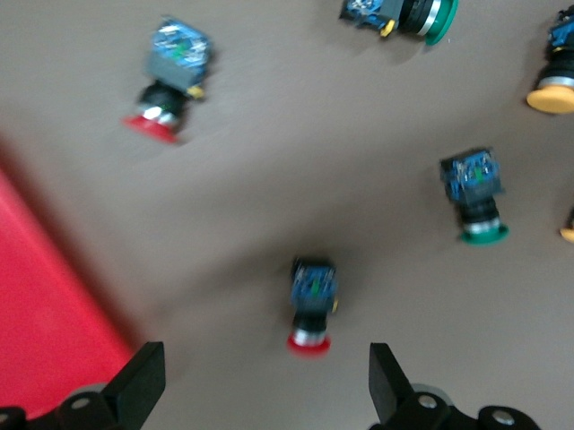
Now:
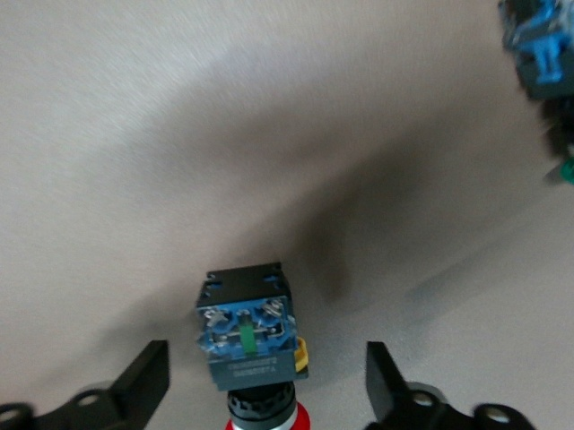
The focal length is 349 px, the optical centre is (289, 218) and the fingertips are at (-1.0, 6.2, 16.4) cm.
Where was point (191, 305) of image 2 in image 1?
[284, 262]
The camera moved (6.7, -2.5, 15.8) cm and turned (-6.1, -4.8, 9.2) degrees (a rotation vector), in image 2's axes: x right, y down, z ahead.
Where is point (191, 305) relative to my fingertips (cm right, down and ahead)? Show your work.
Match in image 1: (284, 262)
Lens distortion: small
Corrected for the turn = (284, 262) rotated by (6.1, 4.8, -9.2) degrees = (317, 223)
Parallax in x = 317 − 191 = 126 px
Pixels from centre = 317 − 289 = 28 px
Depth = (focal length × move right − pixels from centre × move ahead) / parallax = (349 × 6.7 − 28 × 15.8) / 126 = (2338.3 − 442.4) / 126 = 1895.9 / 126 = 15.0 cm
Right of the camera = (x − centre x) × depth / focal length = (191 − 289) × 15.0 / 349 = -4.2 cm
Down from the camera = (y − centre y) × depth / focal length = (305 − 218) × 15.0 / 349 = 3.7 cm
From the fingertips = (right, down, depth) − fingertips = (-4.2, 3.7, 15.0) − (-1.0, 6.2, 16.4) = (-3.2, -2.5, -1.4) cm
Between the fingers? no
